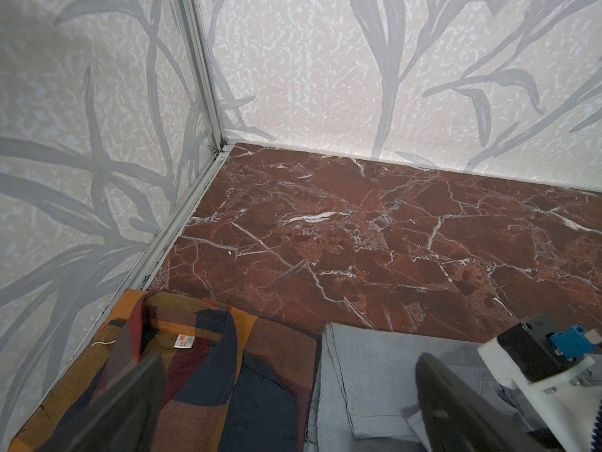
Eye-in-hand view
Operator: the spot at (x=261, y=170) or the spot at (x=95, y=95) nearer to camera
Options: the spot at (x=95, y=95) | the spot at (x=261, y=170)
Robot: the spot at (x=95, y=95)
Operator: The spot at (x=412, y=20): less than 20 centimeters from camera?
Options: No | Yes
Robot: No
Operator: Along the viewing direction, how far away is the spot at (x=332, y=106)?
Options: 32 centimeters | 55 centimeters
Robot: 55 centimeters
